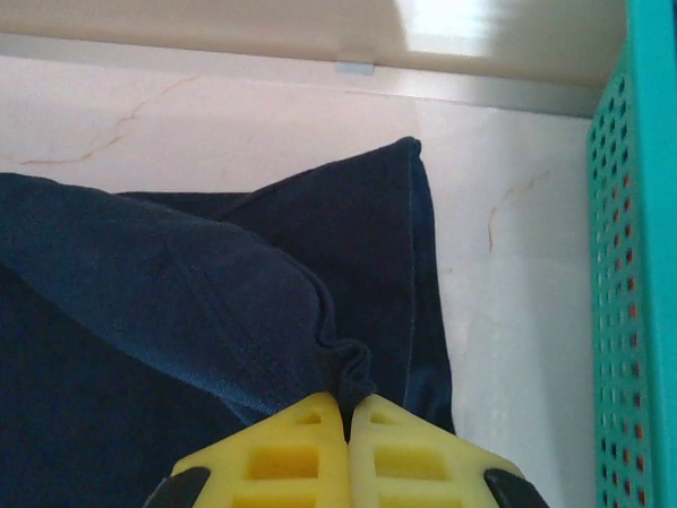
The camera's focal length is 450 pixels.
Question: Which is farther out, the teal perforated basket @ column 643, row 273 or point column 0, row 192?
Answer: Point column 0, row 192 is deeper.

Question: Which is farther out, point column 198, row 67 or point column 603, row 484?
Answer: Point column 198, row 67 is deeper.

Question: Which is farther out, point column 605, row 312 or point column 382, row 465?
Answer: Point column 605, row 312 is deeper.

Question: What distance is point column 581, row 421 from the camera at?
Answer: It's about 8.2 in away.

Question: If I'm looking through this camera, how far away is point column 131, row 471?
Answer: It's roughly 8.0 in from the lens.

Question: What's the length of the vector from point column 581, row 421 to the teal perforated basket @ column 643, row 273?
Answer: 4.5 in or so.

